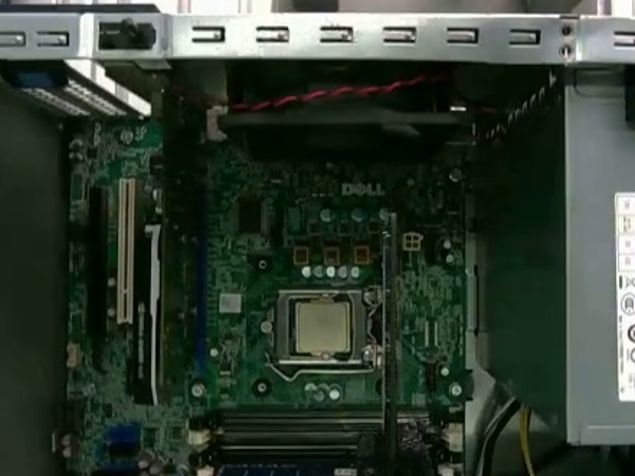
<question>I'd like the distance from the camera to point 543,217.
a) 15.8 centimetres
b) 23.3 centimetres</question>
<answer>b)</answer>
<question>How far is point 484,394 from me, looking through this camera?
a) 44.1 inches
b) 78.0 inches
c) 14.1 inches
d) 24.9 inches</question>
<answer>c)</answer>
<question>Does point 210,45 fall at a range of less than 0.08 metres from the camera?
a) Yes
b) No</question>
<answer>b)</answer>
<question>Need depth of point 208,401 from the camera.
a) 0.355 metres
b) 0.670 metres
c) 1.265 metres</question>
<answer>a)</answer>
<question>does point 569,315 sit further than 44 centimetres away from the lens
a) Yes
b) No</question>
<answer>b)</answer>
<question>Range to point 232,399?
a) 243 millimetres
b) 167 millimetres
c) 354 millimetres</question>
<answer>c)</answer>
